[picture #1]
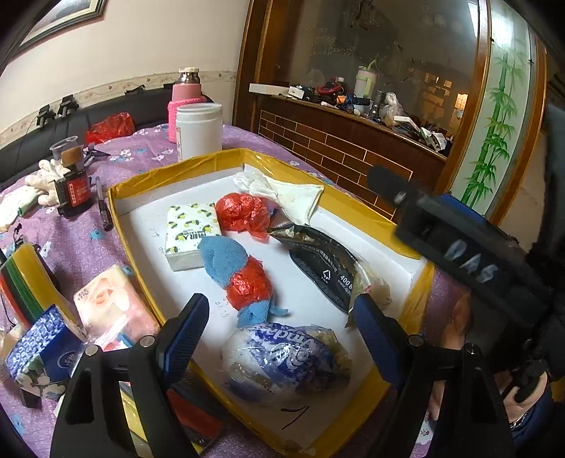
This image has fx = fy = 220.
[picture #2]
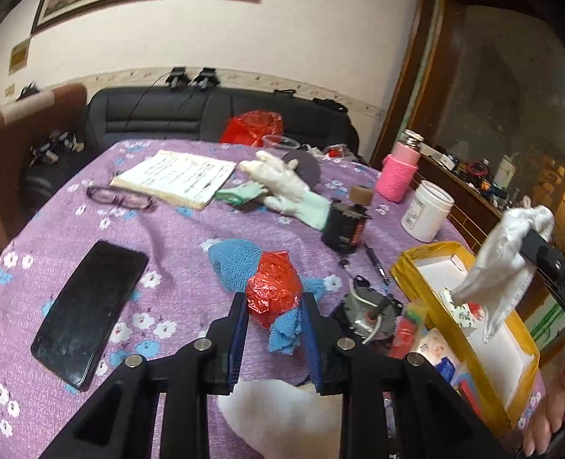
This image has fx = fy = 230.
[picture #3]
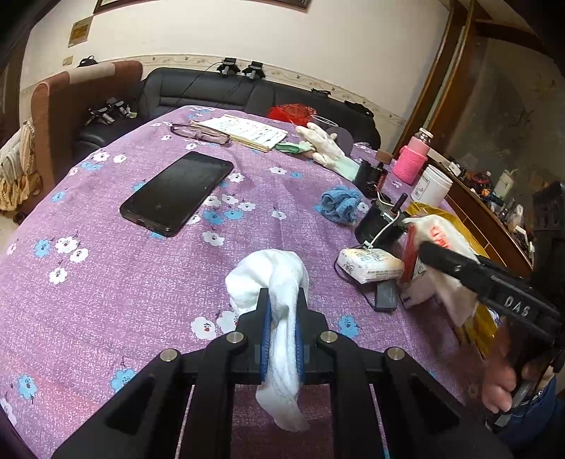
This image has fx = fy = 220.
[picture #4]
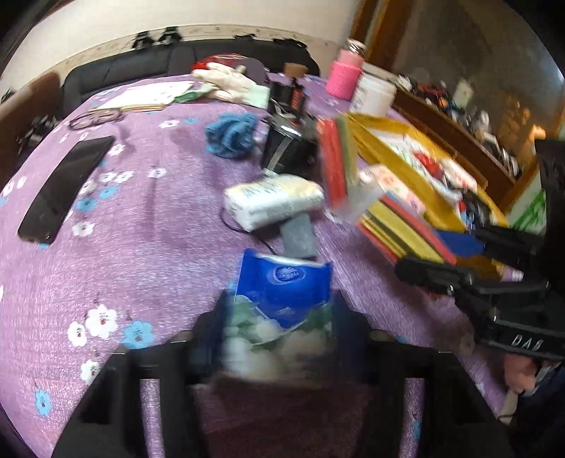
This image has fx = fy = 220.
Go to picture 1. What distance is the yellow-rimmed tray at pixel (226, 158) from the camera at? From the look of it, the yellow-rimmed tray at pixel (226, 158) is 0.315 meters from the camera.
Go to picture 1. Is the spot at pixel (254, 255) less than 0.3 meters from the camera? Yes
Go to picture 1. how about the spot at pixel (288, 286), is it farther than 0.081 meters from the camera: Yes
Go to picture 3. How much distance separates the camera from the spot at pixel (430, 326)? From where the picture was taken, the spot at pixel (430, 326) is about 0.195 meters away.
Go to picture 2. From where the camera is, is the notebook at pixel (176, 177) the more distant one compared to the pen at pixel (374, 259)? Yes
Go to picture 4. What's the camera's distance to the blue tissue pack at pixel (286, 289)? The estimated depth of the blue tissue pack at pixel (286, 289) from the camera is 0.110 meters.
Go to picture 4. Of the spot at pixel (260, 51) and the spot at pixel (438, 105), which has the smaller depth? Depth-wise, of the spot at pixel (260, 51) and the spot at pixel (438, 105), the nearer is the spot at pixel (438, 105).
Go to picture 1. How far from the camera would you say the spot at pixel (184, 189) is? The distance from the camera to the spot at pixel (184, 189) comes out to 0.281 meters.
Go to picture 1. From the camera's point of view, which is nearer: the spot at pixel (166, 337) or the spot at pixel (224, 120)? Weighing the spot at pixel (166, 337) against the spot at pixel (224, 120) for camera distance, the nearer is the spot at pixel (166, 337).
